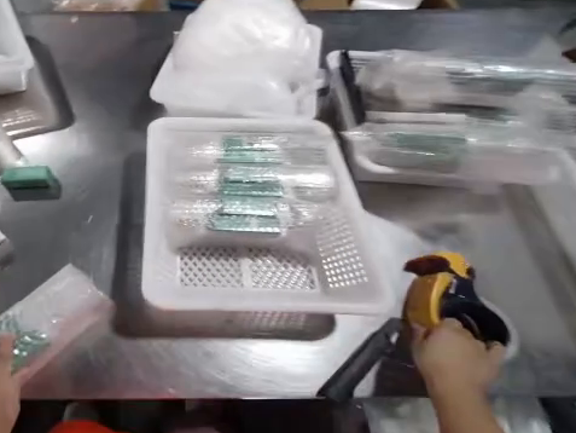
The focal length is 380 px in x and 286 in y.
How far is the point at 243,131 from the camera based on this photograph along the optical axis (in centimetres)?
65.2

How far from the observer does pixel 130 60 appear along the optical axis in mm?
927

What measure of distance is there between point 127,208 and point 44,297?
0.859 ft

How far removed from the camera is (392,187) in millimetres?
873

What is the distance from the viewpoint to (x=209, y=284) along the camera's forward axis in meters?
0.61

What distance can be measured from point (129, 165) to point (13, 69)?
378 mm

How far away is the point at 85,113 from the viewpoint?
72.1 cm

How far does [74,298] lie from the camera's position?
1.517 ft

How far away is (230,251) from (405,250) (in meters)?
0.30

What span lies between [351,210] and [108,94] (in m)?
0.62

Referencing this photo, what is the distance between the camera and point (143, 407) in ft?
3.94

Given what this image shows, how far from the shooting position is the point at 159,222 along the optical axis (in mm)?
530

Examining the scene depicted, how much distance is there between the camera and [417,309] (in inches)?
27.26

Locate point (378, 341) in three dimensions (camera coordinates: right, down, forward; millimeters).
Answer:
(107, 224, 664)

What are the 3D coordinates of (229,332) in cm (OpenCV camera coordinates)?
(-9.0, 21.7, 60.3)

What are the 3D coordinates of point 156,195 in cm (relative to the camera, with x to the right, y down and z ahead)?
(-18.9, -3.5, 54.5)
